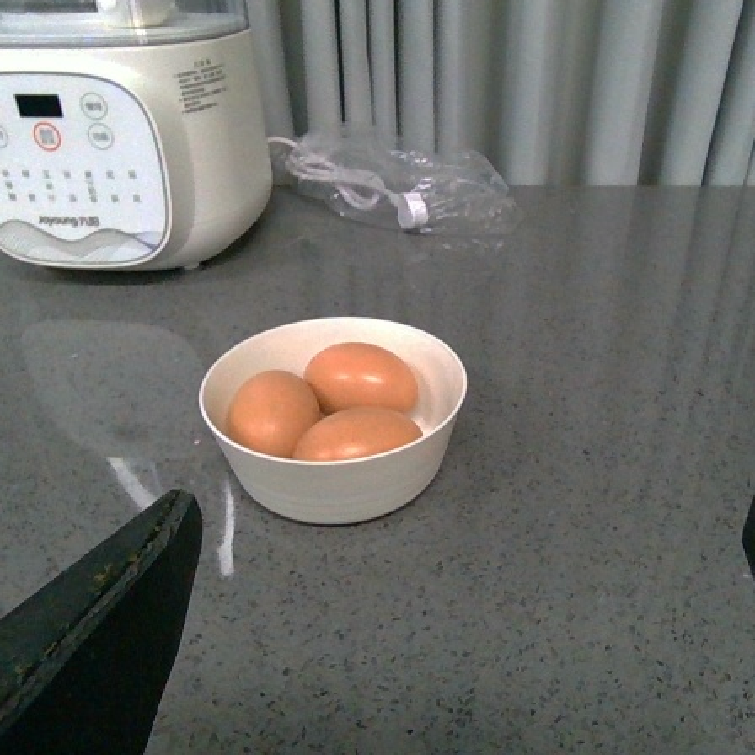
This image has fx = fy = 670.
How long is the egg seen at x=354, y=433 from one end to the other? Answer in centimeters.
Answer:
Around 4.8 centimeters, longest side.
